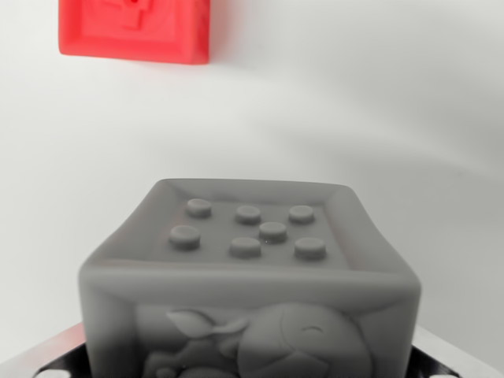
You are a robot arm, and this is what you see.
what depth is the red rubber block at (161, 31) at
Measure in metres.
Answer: 0.160 metres
